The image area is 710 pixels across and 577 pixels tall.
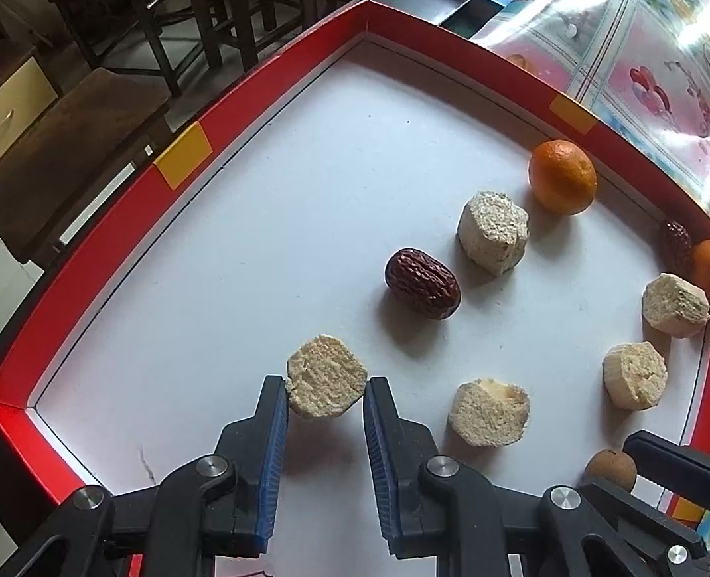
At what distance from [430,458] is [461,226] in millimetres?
97

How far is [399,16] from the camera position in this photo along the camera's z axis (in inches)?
7.15

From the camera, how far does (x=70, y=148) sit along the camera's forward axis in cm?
54.3

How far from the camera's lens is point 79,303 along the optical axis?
5.08 inches

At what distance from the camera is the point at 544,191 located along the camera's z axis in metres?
0.157

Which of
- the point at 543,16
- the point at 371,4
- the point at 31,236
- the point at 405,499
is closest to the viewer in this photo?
the point at 405,499

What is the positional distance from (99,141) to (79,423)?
0.606 metres

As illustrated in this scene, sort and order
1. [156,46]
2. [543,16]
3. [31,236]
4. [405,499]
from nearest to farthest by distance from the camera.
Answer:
[405,499] → [543,16] → [31,236] → [156,46]

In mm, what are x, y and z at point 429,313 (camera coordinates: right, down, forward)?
(26, 8, 138)

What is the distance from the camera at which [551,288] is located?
0.520ft

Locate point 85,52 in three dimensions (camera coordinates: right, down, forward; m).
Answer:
(-0.952, -0.866, 1.059)

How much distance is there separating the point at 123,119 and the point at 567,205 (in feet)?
2.226

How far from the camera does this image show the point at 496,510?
0.066m

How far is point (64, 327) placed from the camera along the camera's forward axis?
126mm

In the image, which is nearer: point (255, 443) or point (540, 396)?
point (255, 443)

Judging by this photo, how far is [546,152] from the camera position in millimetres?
154

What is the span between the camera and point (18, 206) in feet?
1.633

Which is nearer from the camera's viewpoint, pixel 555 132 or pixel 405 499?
pixel 405 499

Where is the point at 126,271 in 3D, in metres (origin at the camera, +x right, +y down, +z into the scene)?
(-0.090, -0.007, 0.144)

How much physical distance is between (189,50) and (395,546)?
1677 millimetres

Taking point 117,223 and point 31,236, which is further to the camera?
point 31,236

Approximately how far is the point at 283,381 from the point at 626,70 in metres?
0.308

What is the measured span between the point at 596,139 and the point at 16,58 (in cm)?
161.8
